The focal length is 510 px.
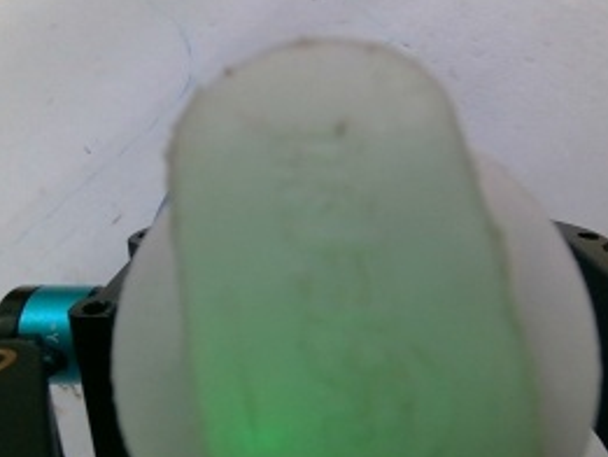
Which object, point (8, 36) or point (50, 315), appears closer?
point (50, 315)

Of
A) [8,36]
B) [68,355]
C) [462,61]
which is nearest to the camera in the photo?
[68,355]

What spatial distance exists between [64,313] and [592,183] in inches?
8.84

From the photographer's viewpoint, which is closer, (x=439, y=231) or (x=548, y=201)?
(x=439, y=231)

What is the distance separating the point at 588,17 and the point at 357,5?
114mm

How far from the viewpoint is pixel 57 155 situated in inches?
9.80

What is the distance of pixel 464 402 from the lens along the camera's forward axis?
5.6 cm

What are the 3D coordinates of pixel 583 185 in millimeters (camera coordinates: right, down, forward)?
(127, -20, 227)

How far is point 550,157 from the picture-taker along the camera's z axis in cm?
23.1

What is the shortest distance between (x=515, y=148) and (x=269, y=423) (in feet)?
0.697

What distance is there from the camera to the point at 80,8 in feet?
0.886

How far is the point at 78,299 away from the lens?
0.092 m

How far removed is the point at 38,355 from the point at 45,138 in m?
0.206

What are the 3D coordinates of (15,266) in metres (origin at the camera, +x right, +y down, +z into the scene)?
(-0.133, 0.018, 0.235)

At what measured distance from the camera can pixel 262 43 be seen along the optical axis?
258 mm

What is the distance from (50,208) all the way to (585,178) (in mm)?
249

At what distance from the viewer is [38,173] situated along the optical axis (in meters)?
0.247

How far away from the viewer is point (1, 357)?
0.248 ft

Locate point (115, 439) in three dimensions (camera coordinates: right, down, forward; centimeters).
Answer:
(-3.3, 3.7, 8.9)

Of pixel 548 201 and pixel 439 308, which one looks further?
pixel 548 201

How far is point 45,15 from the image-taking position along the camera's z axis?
0.887 ft

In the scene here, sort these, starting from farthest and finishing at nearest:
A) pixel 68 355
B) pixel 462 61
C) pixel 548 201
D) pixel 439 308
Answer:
1. pixel 462 61
2. pixel 548 201
3. pixel 68 355
4. pixel 439 308

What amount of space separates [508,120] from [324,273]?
21.0 cm
